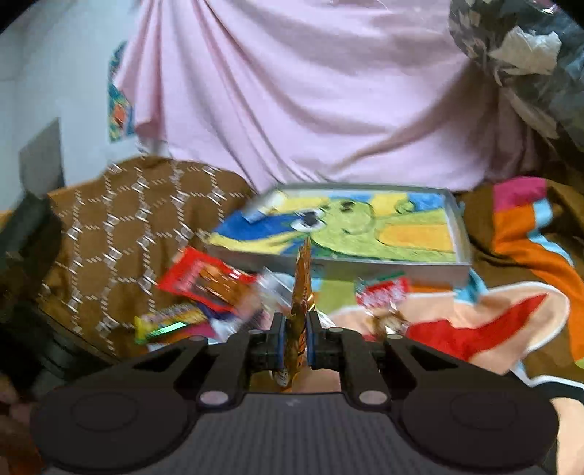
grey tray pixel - column 403, row 267
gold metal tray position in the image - gold metal tray not found
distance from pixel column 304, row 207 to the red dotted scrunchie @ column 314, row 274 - no red dotted scrunchie in this image
